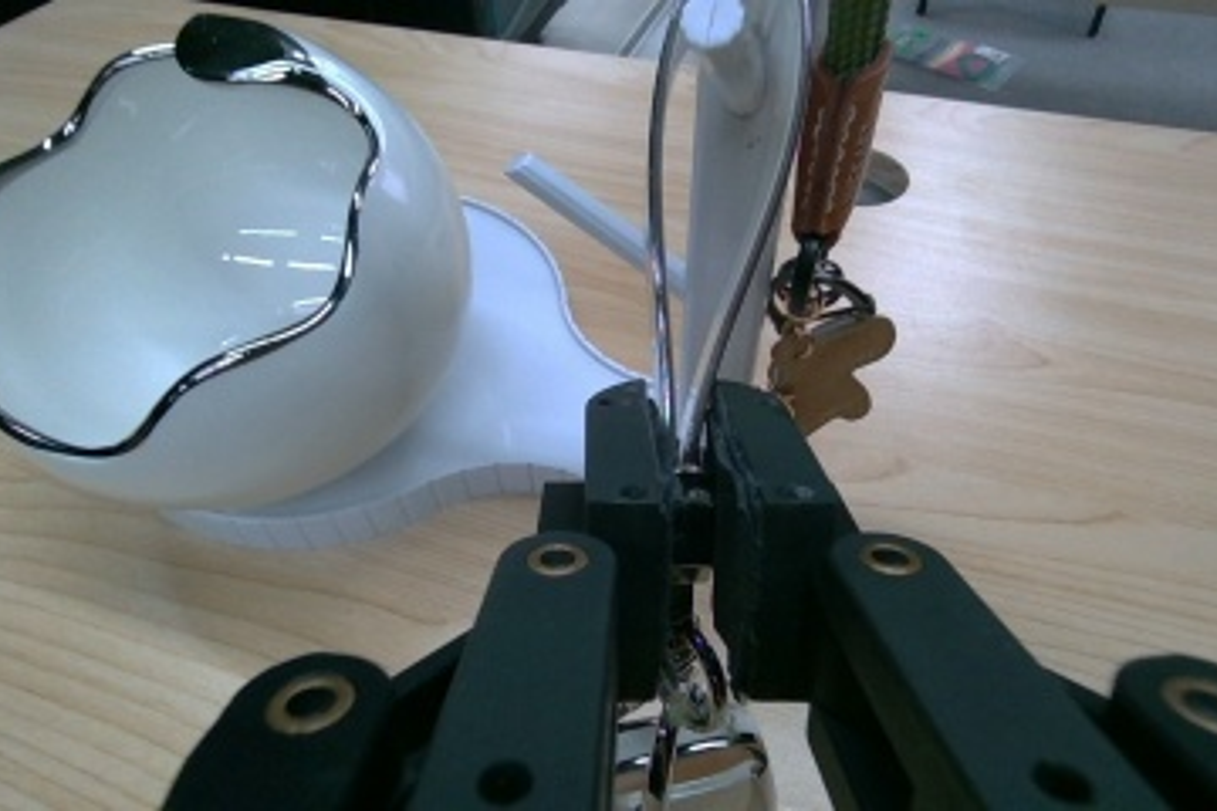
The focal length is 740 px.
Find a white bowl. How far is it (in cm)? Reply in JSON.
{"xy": [207, 258], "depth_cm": 24.3}
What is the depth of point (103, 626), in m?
0.210
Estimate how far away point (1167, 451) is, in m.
0.239
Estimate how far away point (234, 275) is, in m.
0.246
